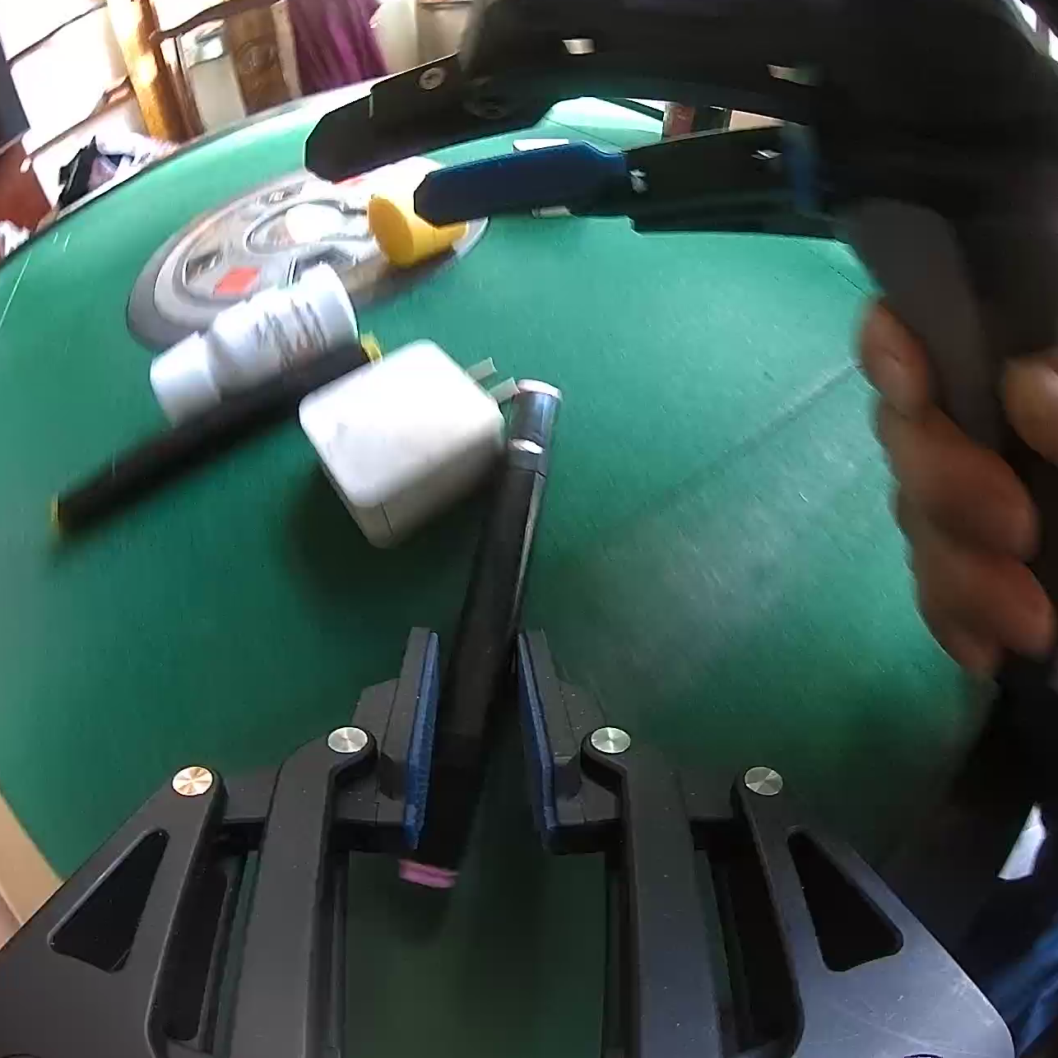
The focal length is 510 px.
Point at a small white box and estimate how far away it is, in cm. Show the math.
Position in the image: (404, 435)
Edges: (331, 482), (479, 386)
Apparent size = √((479 − 331)² + (482 − 386)²) = 176 px
Real size ≈ 4.6 cm
Depth = focal length × real size ÷ apparent size = 510 × 4.6 ÷ 176 = 13.3 cm
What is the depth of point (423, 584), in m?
0.134
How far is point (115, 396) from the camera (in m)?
0.183
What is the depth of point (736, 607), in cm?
12.5
